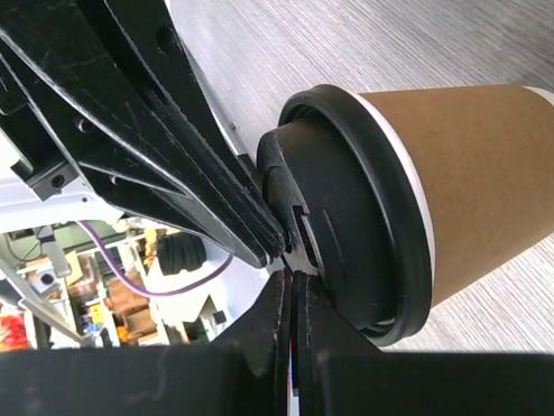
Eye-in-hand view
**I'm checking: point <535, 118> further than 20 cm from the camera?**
no

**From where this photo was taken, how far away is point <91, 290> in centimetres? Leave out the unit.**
394.6

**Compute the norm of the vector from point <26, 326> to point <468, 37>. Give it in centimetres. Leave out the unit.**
425.2

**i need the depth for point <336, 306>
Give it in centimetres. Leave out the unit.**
11.4

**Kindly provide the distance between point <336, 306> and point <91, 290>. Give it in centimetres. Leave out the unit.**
423.1

